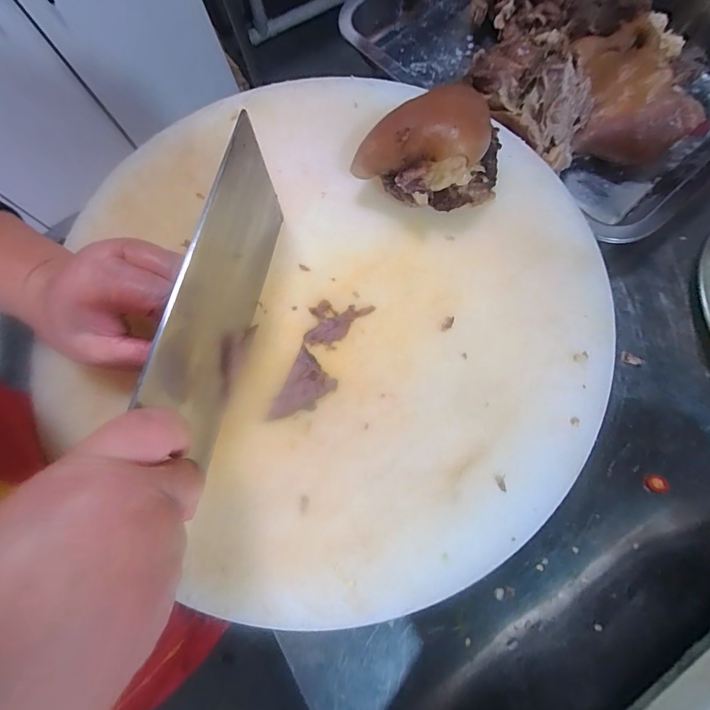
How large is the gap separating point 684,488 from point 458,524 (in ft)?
0.628

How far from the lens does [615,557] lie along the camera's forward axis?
0.261 m

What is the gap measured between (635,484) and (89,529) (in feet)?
1.082

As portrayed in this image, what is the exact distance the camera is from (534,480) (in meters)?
0.206

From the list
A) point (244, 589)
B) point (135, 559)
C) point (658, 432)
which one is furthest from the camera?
point (658, 432)

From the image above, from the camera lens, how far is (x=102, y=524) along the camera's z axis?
11.3 cm

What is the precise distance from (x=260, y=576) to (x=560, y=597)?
0.671 feet

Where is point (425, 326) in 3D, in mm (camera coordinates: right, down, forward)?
(45, -18, 237)

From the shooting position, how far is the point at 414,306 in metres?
0.242

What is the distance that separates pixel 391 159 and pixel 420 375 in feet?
0.435

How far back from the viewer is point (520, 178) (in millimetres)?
259

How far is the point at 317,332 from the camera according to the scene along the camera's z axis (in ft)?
0.786

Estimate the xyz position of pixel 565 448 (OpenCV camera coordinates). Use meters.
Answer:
(0.119, 0.053, 0.211)

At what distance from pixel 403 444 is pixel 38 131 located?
1.345 meters

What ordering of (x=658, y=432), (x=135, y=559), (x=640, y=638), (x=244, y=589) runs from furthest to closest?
1. (x=658, y=432)
2. (x=640, y=638)
3. (x=244, y=589)
4. (x=135, y=559)

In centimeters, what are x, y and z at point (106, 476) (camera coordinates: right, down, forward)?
(-8.0, 3.9, 12.0)

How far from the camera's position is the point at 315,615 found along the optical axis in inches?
7.74

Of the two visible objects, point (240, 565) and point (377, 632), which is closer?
point (240, 565)

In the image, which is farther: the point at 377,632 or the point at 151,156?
the point at 151,156

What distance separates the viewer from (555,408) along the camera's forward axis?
0.216 meters

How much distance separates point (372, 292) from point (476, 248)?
7.6 cm

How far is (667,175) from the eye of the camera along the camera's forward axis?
33.9cm

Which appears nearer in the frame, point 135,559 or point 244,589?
point 135,559
